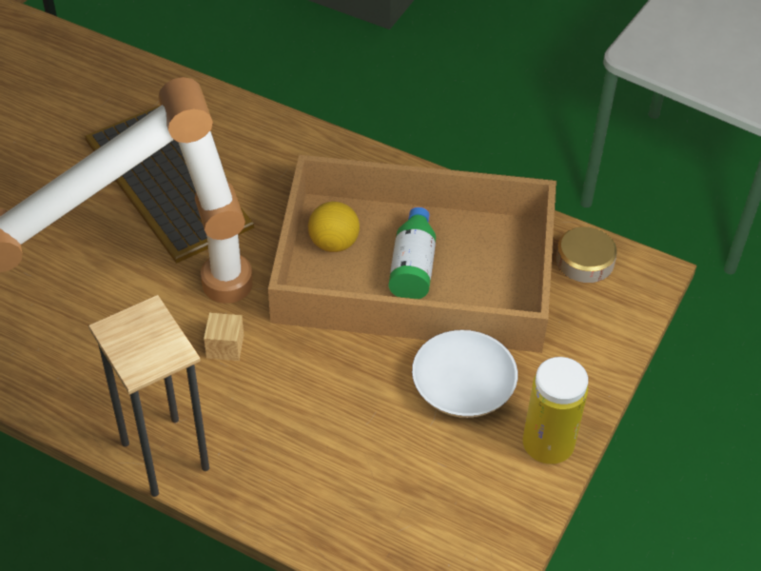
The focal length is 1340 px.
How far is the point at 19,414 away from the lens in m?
1.775

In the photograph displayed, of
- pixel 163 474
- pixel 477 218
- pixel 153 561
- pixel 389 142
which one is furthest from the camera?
pixel 389 142

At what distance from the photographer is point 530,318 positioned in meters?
1.802

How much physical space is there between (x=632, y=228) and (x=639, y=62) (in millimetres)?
468

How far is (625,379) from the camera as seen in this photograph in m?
1.831

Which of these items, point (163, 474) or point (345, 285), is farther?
point (345, 285)

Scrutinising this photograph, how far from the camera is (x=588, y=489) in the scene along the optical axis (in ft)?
9.082

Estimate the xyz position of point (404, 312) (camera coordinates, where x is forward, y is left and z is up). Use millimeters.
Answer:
(1826, -33, -37)

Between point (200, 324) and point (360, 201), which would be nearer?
point (200, 324)

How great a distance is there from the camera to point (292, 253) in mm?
1959

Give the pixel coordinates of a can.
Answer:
[586, 254]

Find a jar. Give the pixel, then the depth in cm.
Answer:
(555,410), 164.3 cm

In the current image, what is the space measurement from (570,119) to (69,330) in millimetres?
1919

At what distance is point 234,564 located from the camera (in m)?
2.643

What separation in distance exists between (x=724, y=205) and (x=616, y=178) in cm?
26.8

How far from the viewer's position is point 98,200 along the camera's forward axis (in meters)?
2.024

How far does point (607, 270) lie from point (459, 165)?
4.813 ft

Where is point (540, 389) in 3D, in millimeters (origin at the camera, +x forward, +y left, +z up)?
(1639, -195, -127)

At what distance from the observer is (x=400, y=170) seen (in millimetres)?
1974
